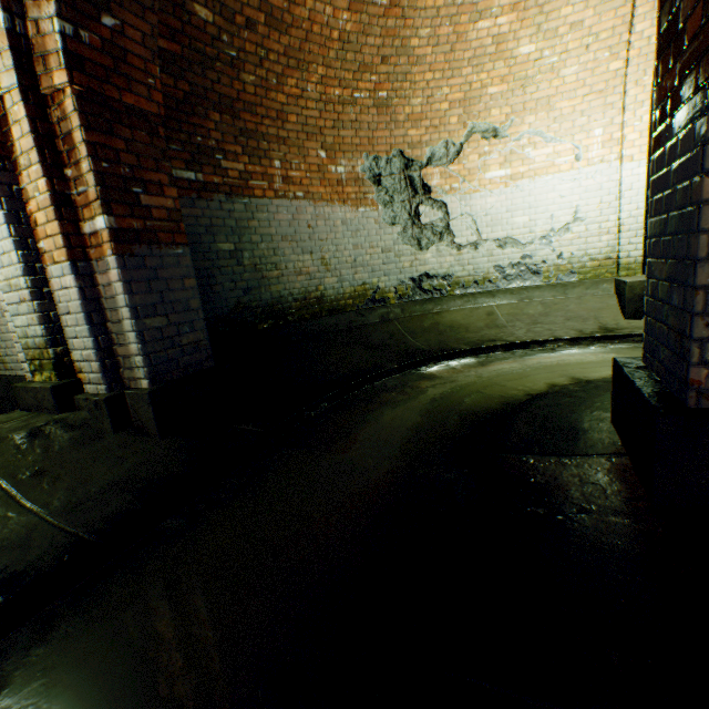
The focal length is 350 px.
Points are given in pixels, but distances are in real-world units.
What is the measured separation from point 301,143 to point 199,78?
1.42 m

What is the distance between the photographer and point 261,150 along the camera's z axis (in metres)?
4.46

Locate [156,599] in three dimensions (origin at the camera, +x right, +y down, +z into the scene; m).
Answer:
(-0.84, 1.04, 1.50)

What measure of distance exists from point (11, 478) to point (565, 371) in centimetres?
456

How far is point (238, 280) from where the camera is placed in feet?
14.4

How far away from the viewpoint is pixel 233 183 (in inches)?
167

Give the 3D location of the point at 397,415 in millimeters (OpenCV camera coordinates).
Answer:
(372, 536, 3092)

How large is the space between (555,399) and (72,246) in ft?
12.2

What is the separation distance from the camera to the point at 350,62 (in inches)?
183

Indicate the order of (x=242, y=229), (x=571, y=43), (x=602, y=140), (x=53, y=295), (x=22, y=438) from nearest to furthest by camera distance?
1. (x=22, y=438)
2. (x=53, y=295)
3. (x=242, y=229)
4. (x=571, y=43)
5. (x=602, y=140)

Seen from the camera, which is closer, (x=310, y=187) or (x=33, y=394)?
(x=33, y=394)

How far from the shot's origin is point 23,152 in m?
2.47

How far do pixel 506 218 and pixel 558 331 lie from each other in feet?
6.88

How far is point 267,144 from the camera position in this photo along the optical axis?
450 cm

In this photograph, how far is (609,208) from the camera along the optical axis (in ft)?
17.3

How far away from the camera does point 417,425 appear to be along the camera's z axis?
9.33 ft

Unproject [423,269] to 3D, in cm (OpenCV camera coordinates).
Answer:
(116, -142, 596)

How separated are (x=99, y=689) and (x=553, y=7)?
7.20 metres

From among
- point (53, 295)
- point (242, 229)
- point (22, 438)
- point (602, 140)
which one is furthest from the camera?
point (602, 140)

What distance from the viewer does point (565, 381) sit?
133 inches

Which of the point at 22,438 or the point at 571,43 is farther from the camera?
the point at 571,43

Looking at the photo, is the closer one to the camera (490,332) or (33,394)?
(33,394)

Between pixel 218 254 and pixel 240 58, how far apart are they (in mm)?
2152
